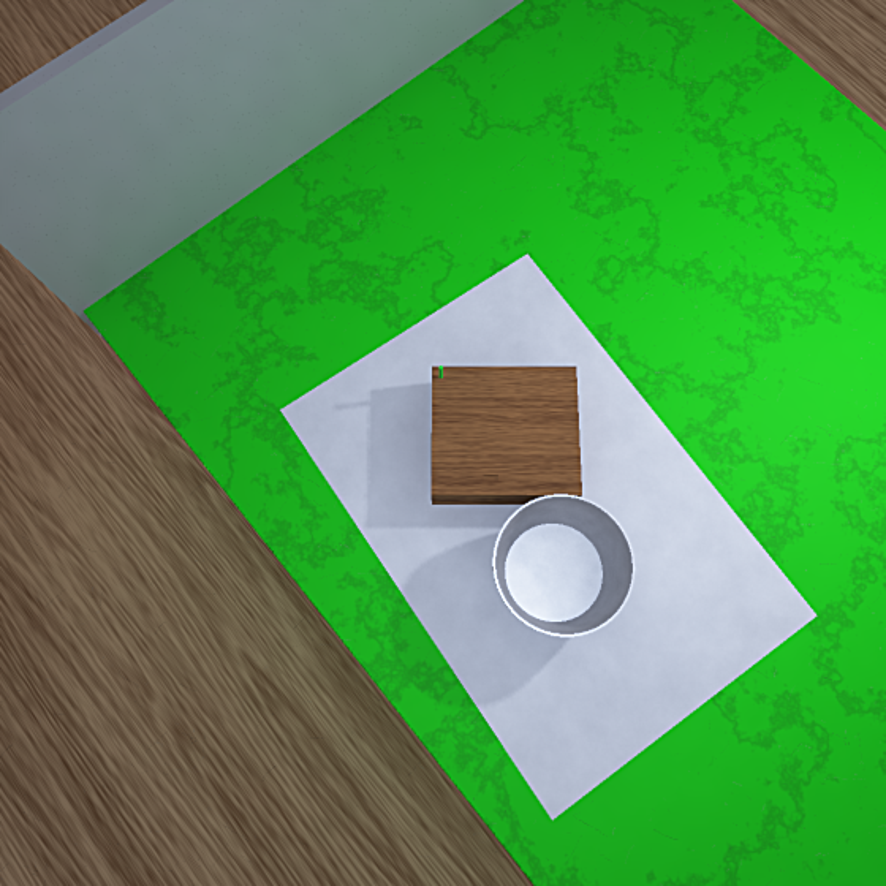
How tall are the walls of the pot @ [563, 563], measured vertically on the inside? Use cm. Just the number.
9.4
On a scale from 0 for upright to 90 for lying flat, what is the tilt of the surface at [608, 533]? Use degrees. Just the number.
11
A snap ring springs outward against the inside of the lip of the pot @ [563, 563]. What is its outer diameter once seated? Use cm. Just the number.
17.3
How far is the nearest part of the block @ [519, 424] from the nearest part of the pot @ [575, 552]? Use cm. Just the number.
0.8
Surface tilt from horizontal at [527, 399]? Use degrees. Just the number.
0
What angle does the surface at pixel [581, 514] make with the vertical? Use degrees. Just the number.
12
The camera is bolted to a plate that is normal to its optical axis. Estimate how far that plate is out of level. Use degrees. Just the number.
16
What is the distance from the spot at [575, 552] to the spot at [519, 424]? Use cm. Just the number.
19.5
